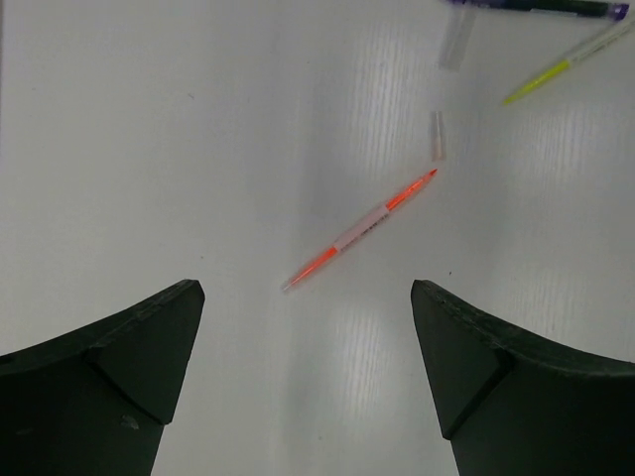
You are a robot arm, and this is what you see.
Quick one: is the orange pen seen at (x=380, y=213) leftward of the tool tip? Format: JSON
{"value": false}
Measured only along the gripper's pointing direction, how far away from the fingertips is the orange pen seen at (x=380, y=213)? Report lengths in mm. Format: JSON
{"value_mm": 117}
